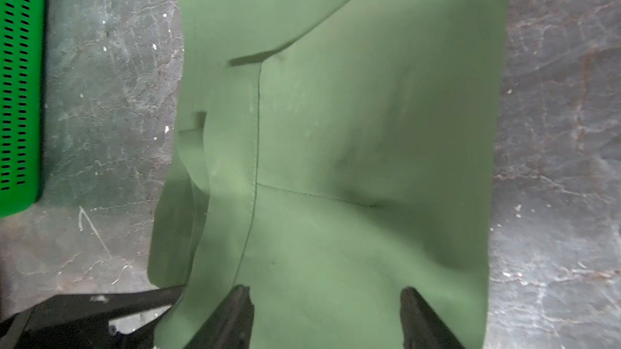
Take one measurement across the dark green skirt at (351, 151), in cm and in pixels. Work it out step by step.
Actual size ≈ 21.6 cm
Edge pixels: (176, 139), (492, 161)
Size in the image = √((492 - 176)² + (161 - 139)²) = 317 px
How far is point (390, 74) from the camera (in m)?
0.14
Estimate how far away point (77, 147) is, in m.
0.27
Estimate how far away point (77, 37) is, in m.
0.27
